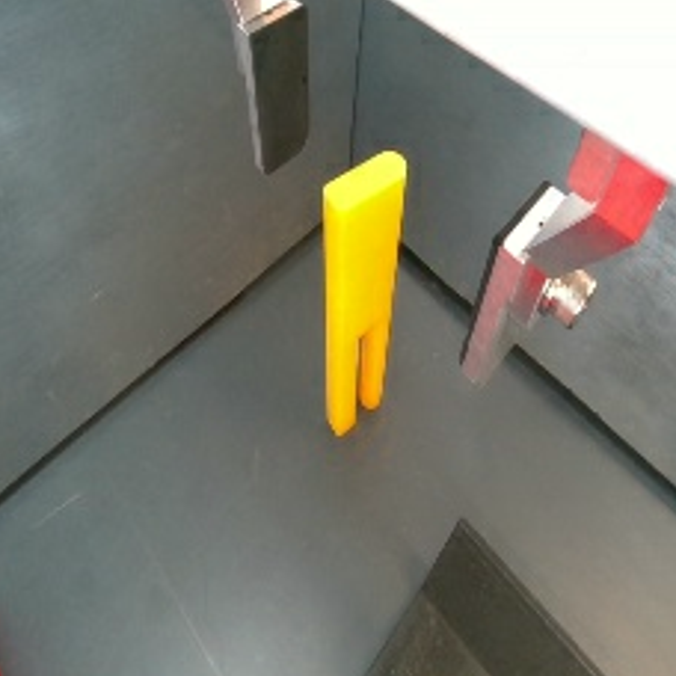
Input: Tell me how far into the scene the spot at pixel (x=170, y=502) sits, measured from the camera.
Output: 292 mm
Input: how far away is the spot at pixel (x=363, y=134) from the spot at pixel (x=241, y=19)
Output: 287 mm
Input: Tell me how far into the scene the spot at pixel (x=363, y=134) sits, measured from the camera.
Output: 406 mm
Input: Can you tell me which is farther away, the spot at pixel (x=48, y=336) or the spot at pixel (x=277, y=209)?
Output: the spot at pixel (x=277, y=209)
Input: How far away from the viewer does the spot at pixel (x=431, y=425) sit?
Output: 317 mm
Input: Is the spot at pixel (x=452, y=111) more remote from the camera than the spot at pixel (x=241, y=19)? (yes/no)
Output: yes
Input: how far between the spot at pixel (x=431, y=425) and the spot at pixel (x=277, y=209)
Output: 176 mm
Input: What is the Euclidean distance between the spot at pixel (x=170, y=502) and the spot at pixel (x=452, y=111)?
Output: 298 mm
